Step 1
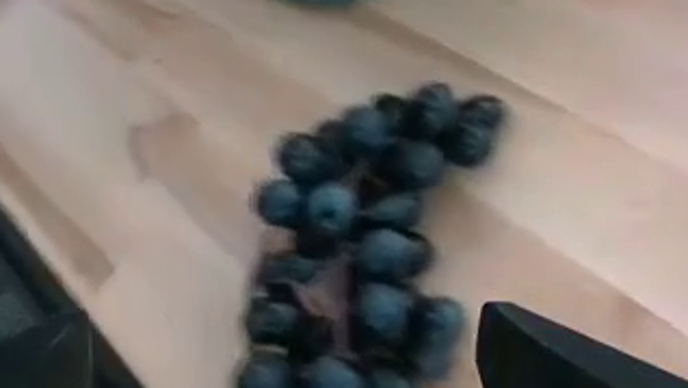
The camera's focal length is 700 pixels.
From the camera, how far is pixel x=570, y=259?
0.253 m

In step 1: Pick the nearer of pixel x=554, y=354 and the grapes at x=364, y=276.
pixel x=554, y=354

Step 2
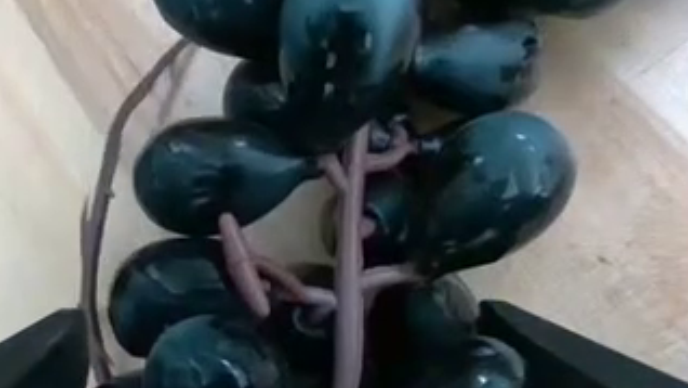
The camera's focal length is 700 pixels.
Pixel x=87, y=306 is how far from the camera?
0.129 m

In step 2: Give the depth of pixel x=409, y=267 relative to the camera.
0.100 m

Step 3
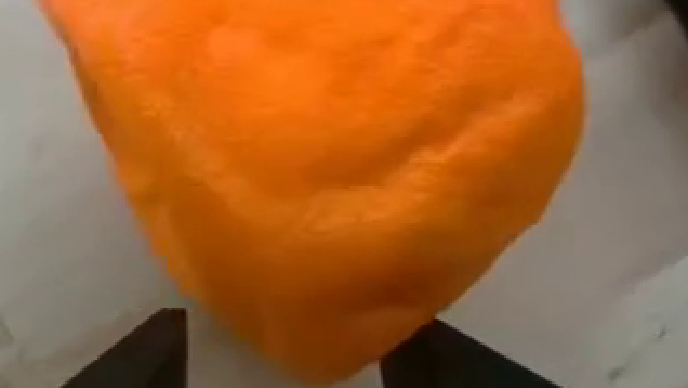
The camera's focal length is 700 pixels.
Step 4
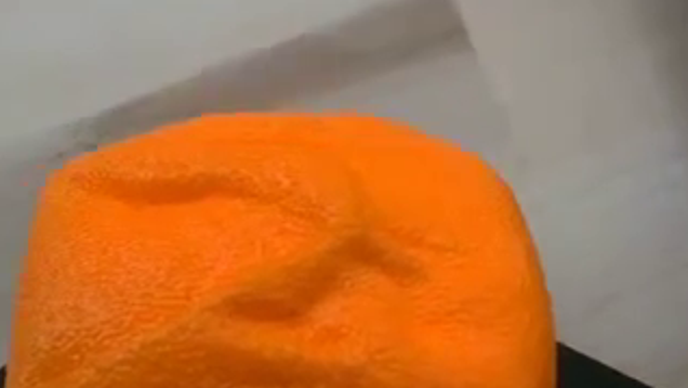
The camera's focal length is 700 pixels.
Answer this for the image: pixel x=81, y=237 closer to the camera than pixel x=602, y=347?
yep

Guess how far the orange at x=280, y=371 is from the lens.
0.067 m

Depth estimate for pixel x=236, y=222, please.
0.074 m

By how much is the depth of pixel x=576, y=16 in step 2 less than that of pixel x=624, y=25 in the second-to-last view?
0.048 m

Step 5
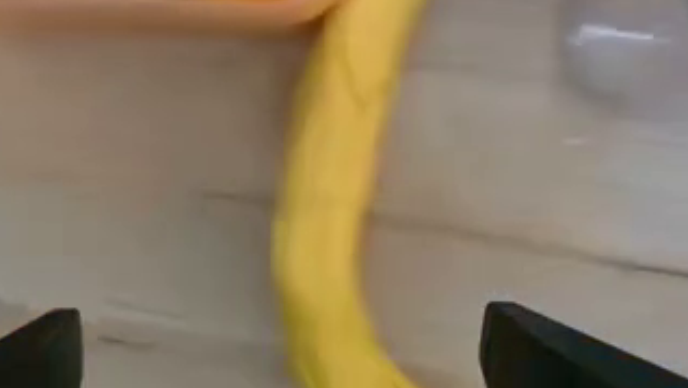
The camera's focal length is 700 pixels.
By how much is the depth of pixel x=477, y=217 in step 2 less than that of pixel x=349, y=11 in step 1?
0.237 m

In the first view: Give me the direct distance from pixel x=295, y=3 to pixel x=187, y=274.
0.141 m

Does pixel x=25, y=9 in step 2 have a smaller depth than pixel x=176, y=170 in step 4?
nope

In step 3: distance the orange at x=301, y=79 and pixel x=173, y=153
0.015 m

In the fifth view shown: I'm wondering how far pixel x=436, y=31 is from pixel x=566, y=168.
0.057 m

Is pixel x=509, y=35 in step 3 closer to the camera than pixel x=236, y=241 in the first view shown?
yep

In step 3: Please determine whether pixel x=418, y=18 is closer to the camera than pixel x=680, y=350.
yep

